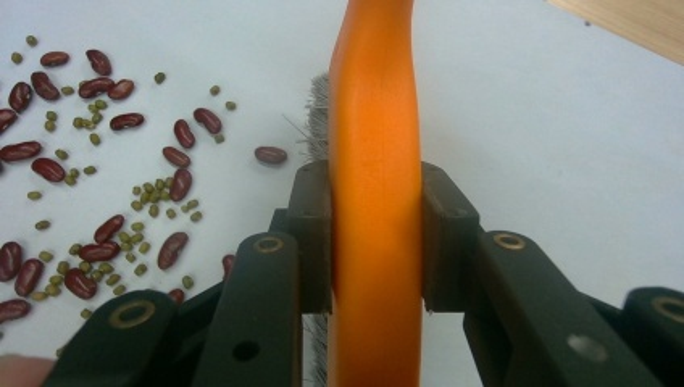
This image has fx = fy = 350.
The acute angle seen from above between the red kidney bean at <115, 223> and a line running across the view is 50 deg.
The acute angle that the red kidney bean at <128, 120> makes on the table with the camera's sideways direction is 17 deg.
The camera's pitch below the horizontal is 71 deg.
